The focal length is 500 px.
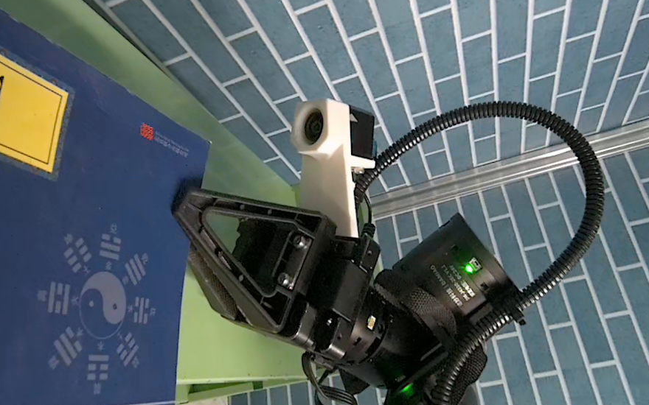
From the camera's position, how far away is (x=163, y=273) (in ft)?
0.719

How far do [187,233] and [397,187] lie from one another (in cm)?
73.5

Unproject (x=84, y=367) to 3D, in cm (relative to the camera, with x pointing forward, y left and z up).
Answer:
(18.3, 8.8, -5.6)

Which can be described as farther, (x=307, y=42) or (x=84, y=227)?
(x=307, y=42)

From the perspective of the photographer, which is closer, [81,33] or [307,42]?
[81,33]

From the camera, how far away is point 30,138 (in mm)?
167

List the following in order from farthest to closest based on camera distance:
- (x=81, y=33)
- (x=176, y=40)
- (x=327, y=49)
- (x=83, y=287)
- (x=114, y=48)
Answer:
(x=327, y=49)
(x=176, y=40)
(x=114, y=48)
(x=81, y=33)
(x=83, y=287)

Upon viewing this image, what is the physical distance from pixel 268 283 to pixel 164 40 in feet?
1.247

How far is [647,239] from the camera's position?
0.785 meters

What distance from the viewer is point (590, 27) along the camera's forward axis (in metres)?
0.598

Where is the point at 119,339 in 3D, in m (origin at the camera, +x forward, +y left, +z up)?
(0.196, 0.081, -0.050)

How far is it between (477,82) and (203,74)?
36.0cm

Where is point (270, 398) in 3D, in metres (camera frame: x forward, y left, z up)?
(0.908, 0.099, -0.331)

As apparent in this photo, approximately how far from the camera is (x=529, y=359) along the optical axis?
0.788 m

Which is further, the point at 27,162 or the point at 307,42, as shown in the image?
the point at 307,42

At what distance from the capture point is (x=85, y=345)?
18.5 cm

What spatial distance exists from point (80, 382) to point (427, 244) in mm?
198

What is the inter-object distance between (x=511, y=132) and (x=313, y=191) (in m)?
0.611

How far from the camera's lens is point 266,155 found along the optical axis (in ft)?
2.520

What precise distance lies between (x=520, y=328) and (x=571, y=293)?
9.5 cm

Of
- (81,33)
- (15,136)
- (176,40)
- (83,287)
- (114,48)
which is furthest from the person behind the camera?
(176,40)

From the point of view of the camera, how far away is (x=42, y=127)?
0.171 m

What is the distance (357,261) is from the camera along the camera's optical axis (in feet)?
0.824
